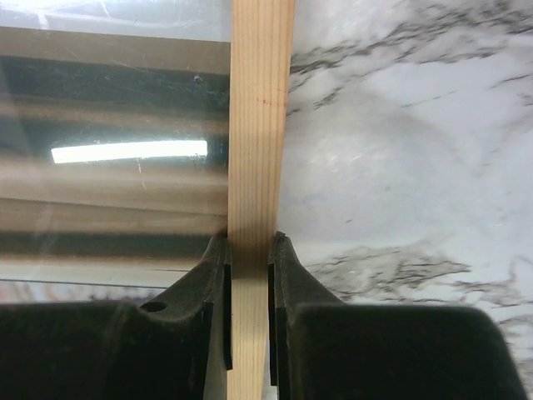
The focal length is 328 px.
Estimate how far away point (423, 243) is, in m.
0.17
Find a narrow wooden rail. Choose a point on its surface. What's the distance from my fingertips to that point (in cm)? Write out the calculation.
Where the fingertips would meet: pixel (254, 244), depth ~ 14.9 cm
Narrow wooden rail: pixel (260, 101), depth ~ 12.5 cm
Ahead = object depth - fingertip depth = 12.5 - 14.9 = -2.4 cm
Right of the fingertips ~ 0.3 cm
Down from the fingertips ~ -5.8 cm
Total distance = sqrt(ahead**2 + right**2 + down**2) = sqrt((-2.4)**2 + 0.3**2 + (-5.8)**2) = 6.3 cm
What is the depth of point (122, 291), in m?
0.18
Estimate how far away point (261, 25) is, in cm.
11.4
